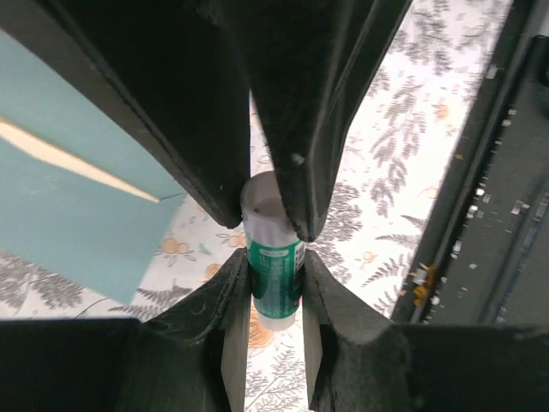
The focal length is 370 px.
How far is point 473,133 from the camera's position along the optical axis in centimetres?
28.9

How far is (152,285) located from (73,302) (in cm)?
6.8

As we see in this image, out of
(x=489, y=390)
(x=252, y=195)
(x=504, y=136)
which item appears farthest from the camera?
(x=504, y=136)

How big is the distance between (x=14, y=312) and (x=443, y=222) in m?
0.366

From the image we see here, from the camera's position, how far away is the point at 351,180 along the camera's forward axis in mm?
292

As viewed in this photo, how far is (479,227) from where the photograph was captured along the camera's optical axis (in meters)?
0.303

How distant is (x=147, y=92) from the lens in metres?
0.066

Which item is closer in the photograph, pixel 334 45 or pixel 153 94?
pixel 334 45

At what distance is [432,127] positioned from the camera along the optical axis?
0.285 metres

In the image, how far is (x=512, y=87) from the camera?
0.925 feet

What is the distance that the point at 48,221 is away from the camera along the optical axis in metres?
0.290

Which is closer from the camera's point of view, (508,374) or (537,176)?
(508,374)

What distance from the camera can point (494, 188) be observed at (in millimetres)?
296

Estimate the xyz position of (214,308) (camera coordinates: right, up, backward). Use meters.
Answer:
(-0.014, -0.023, -0.084)

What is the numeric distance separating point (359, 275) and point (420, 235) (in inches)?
2.38

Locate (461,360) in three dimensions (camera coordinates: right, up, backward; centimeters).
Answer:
(1.6, -1.3, -3.1)

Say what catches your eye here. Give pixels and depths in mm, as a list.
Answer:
- envelope (28, 206): 287 mm
- floral cloth (419, 120): 283 mm
- letter (28, 142): 276 mm
- glue stick (273, 249): 110 mm

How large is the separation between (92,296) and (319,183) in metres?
0.289
